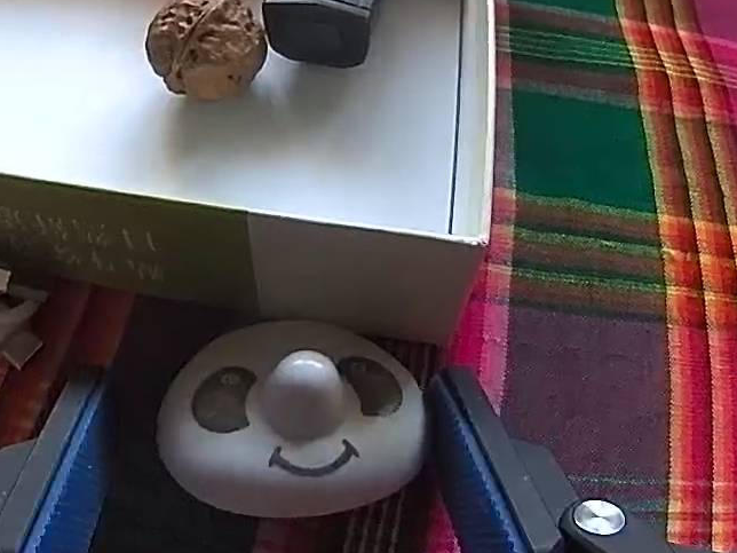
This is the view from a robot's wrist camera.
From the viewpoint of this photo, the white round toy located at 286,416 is 4 inches away.
